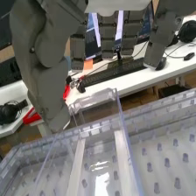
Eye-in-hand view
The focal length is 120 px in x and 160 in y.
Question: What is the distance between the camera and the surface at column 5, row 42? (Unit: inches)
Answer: 39.6 in

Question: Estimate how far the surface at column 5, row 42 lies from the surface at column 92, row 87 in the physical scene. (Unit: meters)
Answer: 0.859 m

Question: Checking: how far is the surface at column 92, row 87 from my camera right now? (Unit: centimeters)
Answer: 71.8 cm

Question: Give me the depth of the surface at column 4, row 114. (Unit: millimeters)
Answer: 674 mm

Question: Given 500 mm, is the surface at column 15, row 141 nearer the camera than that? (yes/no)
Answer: no

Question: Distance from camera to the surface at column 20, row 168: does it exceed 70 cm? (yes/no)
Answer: no

